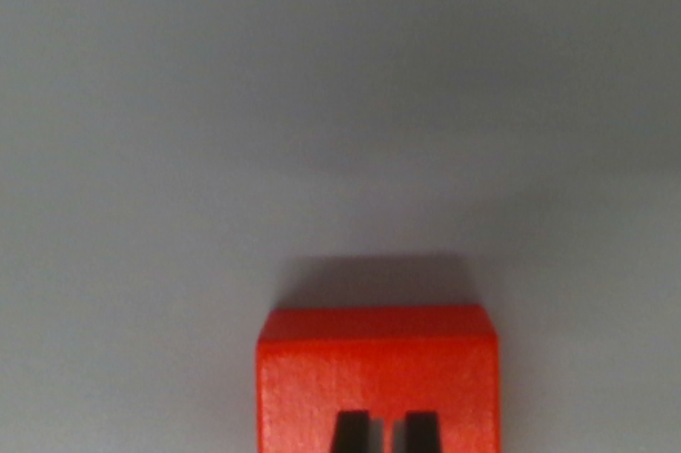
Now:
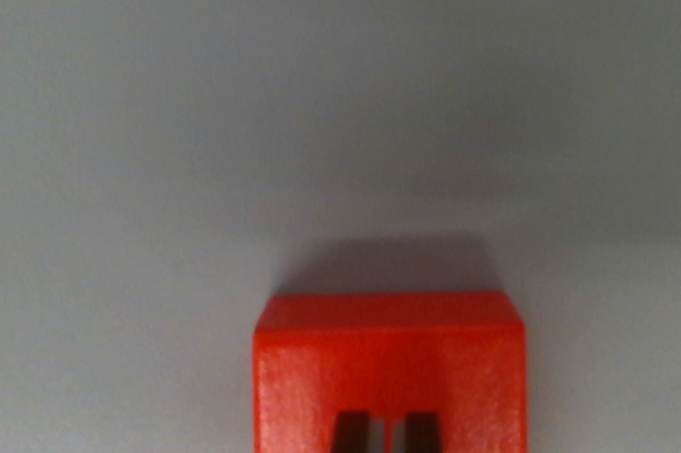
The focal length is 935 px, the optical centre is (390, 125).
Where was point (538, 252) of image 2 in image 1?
[512, 270]
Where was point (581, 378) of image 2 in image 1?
[551, 383]
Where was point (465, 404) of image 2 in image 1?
[444, 406]
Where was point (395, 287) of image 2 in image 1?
[383, 302]
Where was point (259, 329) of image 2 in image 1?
[261, 340]
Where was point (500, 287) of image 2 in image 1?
[477, 301]
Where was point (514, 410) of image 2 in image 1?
[488, 411]
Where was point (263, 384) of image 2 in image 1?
[265, 389]
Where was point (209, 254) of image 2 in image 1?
[216, 272]
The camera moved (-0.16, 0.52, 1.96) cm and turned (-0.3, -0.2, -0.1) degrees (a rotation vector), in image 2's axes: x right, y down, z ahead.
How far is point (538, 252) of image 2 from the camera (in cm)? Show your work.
Match in image 1: (512, 270)
Lens distortion: small
Without the rotation = (512, 270) rotated by (0.3, 0.2, 0.1) degrees = (515, 265)
Disparity in x = 515 − 538 = -23 px
Pixels from centre = 515 − 390 = 125 px
Depth = (focal length × move right − pixels from centre × move ahead) / disparity = (935 × (-0.16) − 125 × 1.96) / (-23) = (-149.6 − 245) / (-23) = -394.6 / (-23) = 17.2 cm
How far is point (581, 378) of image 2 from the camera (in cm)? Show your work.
Match in image 1: (551, 383)
Lens distortion: small
Without the rotation = (551, 383) rotated by (0.3, 0.2, 0.1) degrees = (554, 378)
Disparity in x = 554 − 581 = -27 px
Pixels from centre = 554 − 390 = 164 px
Depth = (focal length × move right − pixels from centre × move ahead) / disparity = (935 × (-0.16) − 164 × 1.96) / (-27) = (-149.6 − 321.44) / (-27) = -471.04 / (-27) = 17.4 cm
